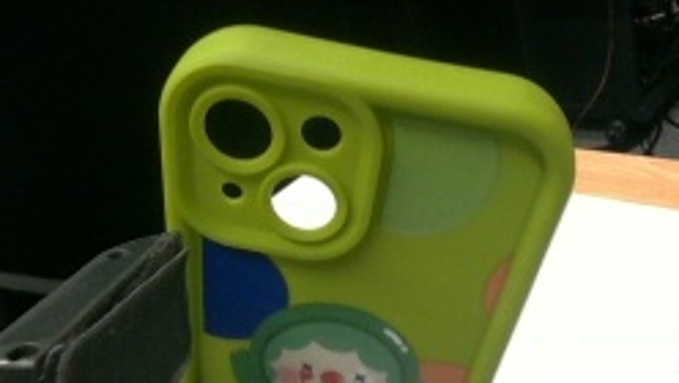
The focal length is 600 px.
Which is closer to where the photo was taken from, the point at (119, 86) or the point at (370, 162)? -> The point at (370, 162).
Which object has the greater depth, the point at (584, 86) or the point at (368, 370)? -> The point at (584, 86).
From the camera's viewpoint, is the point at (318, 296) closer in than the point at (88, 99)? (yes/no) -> Yes.
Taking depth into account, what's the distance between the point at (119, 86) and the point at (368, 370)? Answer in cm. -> 105.1 cm.
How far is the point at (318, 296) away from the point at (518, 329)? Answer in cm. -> 26.4 cm.
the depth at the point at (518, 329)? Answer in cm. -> 36.0 cm.
